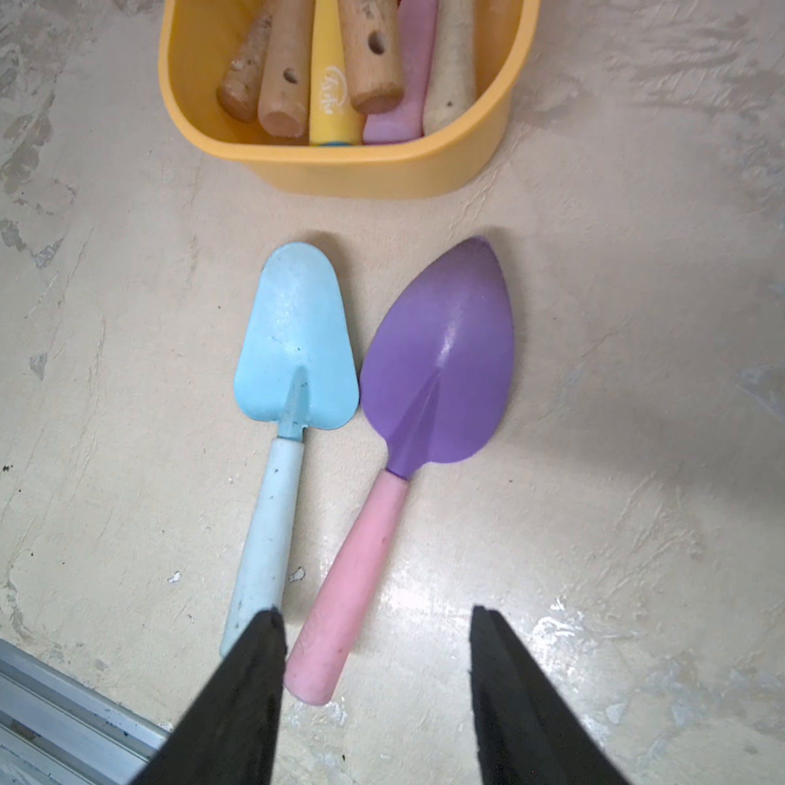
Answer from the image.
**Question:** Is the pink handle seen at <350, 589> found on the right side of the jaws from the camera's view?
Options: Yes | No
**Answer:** No

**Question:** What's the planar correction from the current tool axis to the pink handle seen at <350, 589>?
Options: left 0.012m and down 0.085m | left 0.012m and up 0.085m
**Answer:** left 0.012m and down 0.085m

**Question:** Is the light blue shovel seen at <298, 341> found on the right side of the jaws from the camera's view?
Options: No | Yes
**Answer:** No

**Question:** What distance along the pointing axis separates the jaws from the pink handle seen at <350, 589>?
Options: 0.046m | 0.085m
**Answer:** 0.085m

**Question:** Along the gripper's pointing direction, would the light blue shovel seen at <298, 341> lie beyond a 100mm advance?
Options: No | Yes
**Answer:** Yes

